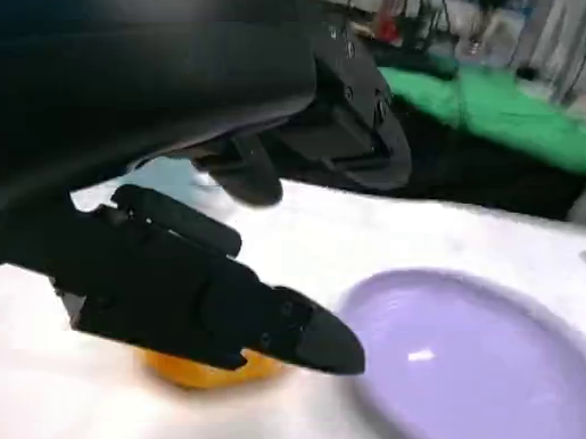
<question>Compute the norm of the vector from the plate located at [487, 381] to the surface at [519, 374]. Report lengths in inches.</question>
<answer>~1.2 inches</answer>
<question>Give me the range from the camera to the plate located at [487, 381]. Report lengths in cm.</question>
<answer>Around 31.2 centimeters.</answer>
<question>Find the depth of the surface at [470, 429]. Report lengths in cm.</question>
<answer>About 27.2 centimeters.</answer>
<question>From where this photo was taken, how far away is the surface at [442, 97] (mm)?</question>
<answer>That's 808 millimeters.</answer>
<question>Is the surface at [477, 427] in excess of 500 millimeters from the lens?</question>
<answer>nope</answer>
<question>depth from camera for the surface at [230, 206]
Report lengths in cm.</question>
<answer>It's about 48.7 centimeters away.</answer>
